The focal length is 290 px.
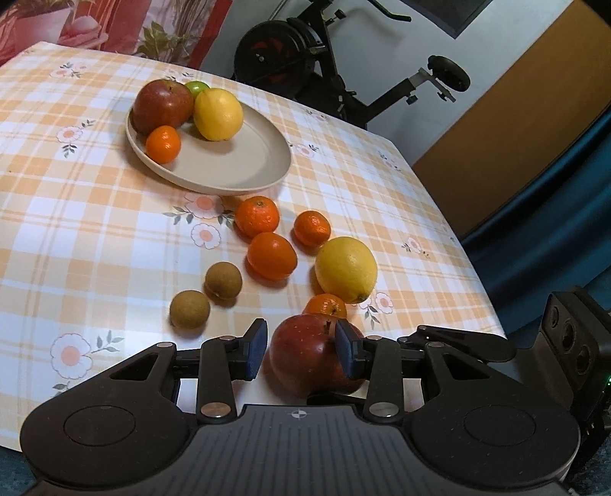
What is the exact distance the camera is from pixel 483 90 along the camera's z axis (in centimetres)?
100.8

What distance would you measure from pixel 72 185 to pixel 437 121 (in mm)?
1520

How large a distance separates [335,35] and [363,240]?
147.8cm

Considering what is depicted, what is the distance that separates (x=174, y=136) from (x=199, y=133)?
0.217 feet

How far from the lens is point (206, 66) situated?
1.254 metres

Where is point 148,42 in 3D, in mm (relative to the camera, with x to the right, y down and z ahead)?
(-438, -628, 564)

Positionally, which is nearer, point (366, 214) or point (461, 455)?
point (461, 455)

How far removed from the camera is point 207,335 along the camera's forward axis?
0.191 meters

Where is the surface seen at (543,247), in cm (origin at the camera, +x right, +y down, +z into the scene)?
(66.5, -3.2, 56.6)

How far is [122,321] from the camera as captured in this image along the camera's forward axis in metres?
0.162

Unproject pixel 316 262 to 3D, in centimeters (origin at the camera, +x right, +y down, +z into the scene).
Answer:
(1.5, 0.3, 25.4)

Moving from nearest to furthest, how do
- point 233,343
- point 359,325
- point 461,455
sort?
point 461,455 → point 233,343 → point 359,325

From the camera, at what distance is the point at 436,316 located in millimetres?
347

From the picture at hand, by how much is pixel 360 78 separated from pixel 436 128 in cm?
48.0

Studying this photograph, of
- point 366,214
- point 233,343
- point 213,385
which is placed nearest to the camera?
point 213,385

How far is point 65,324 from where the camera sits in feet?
0.447

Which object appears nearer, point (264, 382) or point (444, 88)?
point (264, 382)

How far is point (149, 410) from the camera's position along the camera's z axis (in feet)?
0.180

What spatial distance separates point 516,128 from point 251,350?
98.5 cm

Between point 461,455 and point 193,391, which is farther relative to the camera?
point 193,391

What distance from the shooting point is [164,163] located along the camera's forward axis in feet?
0.783

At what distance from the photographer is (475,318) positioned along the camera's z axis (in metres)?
0.409

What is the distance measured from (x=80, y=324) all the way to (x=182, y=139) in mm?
221
